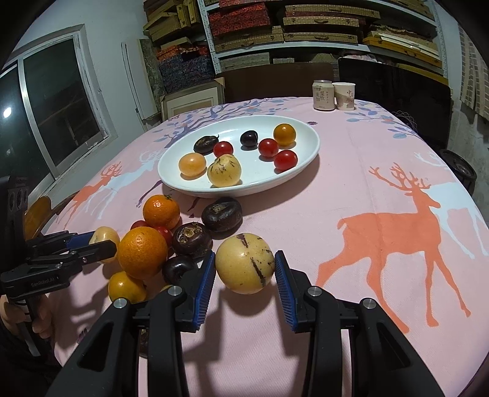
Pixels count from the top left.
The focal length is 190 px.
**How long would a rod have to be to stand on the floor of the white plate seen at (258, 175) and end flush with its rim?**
30 millimeters

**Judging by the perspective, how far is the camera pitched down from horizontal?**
39 deg

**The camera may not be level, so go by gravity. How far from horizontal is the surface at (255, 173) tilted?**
1 deg

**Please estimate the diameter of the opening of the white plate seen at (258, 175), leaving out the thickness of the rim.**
250 millimeters

